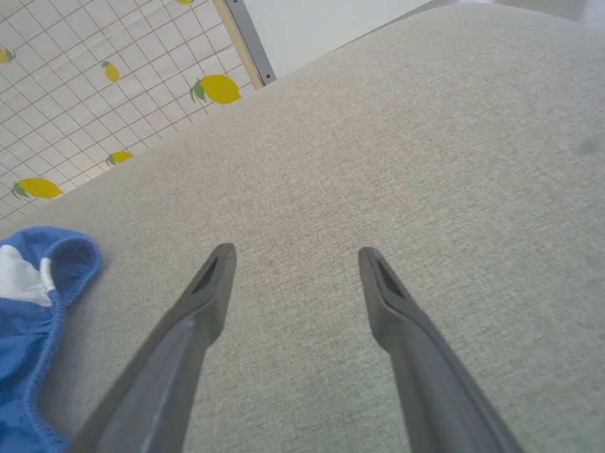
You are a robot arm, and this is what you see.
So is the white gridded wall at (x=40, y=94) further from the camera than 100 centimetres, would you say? no
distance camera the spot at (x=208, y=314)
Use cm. 8.1 centimetres
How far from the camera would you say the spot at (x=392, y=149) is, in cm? 21.4 centimetres
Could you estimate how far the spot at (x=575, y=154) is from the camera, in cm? 17.1 centimetres
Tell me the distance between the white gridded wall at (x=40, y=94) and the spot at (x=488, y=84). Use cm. 89.5 centimetres
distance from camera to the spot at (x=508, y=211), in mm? 162 millimetres
